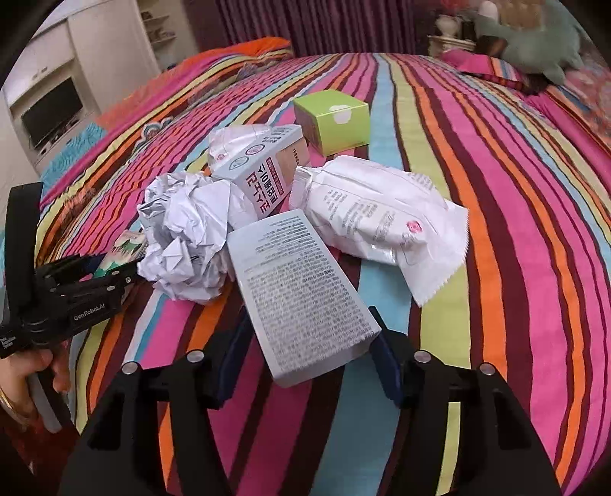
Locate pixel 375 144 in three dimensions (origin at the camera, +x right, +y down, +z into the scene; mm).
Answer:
(70, -114, 224)

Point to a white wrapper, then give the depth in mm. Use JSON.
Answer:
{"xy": [377, 217], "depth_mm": 113}

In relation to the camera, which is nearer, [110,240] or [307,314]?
[307,314]

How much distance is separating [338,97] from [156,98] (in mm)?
658

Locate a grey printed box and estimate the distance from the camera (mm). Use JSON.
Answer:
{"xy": [301, 293], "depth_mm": 99}

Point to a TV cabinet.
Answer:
[34, 66]

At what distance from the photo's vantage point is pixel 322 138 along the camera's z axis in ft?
0.666

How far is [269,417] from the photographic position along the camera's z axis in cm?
9.6

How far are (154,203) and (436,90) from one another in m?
0.513

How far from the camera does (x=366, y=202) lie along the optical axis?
0.396 ft

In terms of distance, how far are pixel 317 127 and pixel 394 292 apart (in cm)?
16.1

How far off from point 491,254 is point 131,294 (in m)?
0.287

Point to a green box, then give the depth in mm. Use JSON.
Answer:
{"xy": [332, 122], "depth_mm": 194}

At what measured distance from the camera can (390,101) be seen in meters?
0.307

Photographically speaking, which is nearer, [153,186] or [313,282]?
[313,282]

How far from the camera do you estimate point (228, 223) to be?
4.82 inches

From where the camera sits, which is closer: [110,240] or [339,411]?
[339,411]

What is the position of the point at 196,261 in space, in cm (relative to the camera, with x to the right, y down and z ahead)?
(-6.0, 0.5, 11.4)

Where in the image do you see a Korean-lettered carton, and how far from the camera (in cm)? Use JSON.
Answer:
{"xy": [264, 171], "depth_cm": 16.0}

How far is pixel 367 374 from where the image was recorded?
103 millimetres

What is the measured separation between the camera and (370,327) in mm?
88

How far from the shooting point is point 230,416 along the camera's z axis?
0.098 meters
